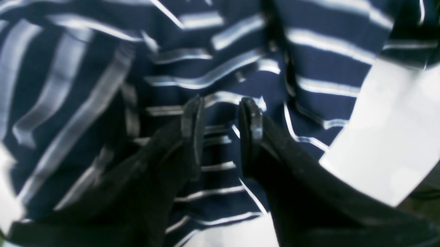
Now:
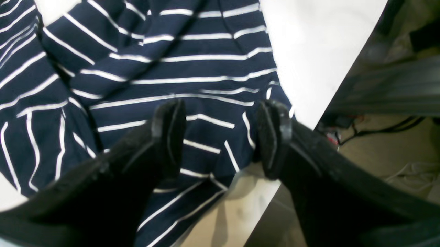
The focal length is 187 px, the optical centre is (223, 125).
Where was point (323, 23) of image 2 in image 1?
out of view
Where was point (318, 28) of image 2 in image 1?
out of view
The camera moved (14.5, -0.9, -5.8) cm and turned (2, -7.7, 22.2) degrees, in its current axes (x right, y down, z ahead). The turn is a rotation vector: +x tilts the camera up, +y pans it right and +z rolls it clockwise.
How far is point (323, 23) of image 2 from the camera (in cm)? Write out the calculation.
Same point in image 1: out of view, so can't triangulate
Depth by eye ≈ 22.1 cm
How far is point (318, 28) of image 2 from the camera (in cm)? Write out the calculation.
Same point in image 1: out of view, so can't triangulate
Depth by eye ≈ 22.2 cm
